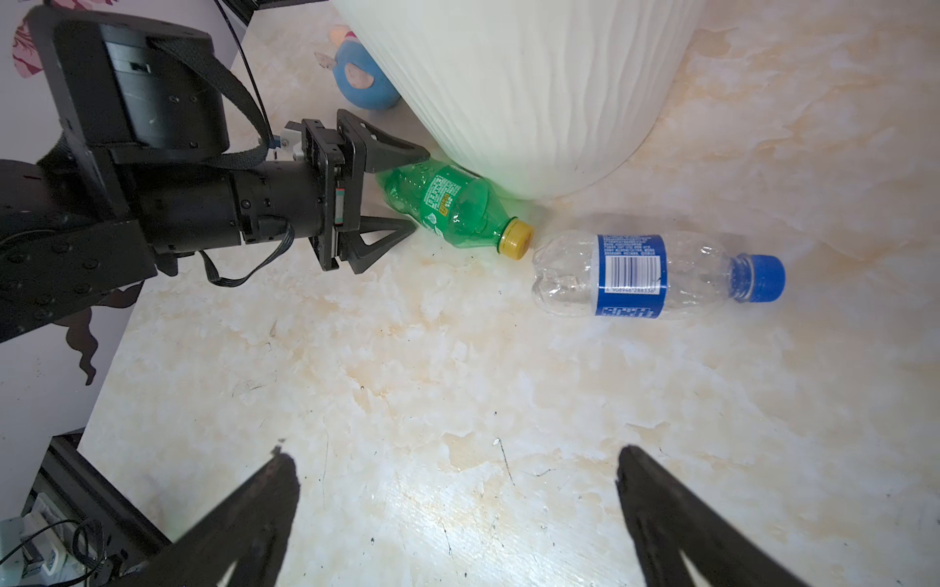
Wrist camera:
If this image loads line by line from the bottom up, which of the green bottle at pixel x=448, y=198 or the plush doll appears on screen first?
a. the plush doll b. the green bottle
b
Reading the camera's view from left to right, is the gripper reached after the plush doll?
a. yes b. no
a
